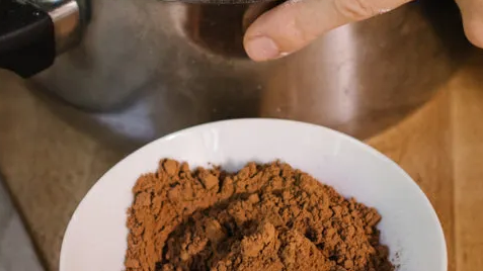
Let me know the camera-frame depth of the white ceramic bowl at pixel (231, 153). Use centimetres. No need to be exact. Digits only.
76

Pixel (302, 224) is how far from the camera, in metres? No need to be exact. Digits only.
0.74

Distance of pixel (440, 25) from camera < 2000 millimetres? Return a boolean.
true

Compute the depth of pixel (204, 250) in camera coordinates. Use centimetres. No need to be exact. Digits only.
73

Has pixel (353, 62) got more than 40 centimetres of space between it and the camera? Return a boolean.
true

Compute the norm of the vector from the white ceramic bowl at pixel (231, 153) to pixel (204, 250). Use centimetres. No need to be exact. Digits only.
4

